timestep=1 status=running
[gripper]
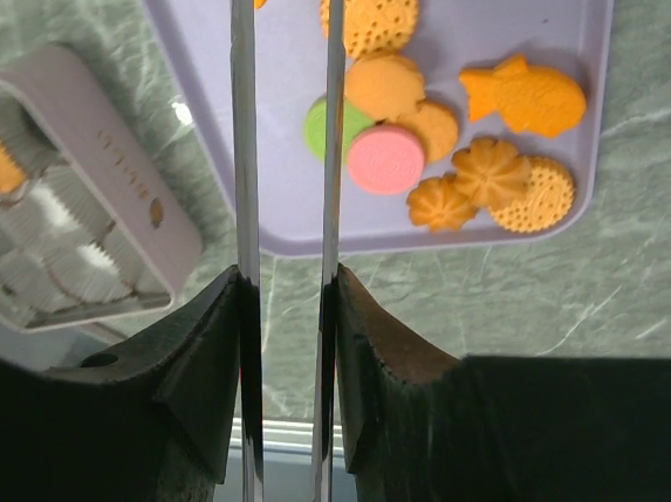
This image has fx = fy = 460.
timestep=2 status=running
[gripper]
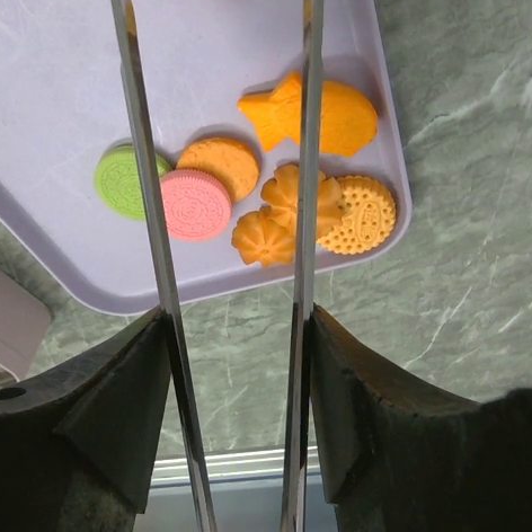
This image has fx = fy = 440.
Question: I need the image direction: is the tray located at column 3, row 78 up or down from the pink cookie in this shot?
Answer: Up

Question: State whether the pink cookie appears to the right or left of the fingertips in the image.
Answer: Left

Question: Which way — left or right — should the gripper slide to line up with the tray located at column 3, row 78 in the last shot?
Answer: Left

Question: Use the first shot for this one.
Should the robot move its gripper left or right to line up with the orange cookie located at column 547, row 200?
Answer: Right

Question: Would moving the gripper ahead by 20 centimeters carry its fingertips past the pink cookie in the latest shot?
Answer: Yes

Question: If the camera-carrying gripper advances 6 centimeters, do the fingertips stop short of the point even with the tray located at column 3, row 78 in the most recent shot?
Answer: Yes

